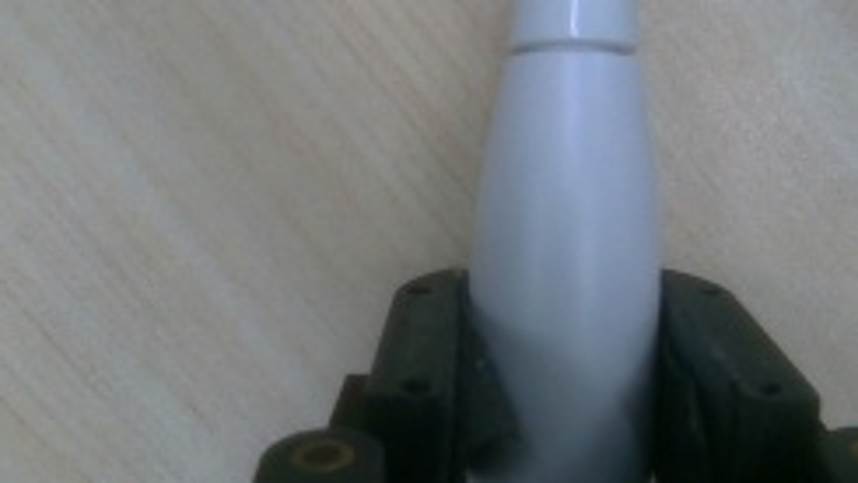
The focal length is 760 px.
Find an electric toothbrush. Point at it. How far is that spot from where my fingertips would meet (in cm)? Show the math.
Where the fingertips would meet: pixel (545, 324), depth ≈ 11.2 cm
Electric toothbrush: pixel (562, 229), depth ≈ 8.1 cm
Ahead = object depth - fingertip depth = 8.1 - 11.2 = -3.1 cm
Right of the fingertips ≈ -0.1 cm
Down from the fingertips ≈ -1.2 cm
Distance = sqrt(ahead^2 + right^2 + down^2) = sqrt((-3.1)^2 + (-0.1)^2 + (-1.2)^2) = 3.3 cm
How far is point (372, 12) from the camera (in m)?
0.11
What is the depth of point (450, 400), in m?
0.07
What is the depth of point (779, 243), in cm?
11.1
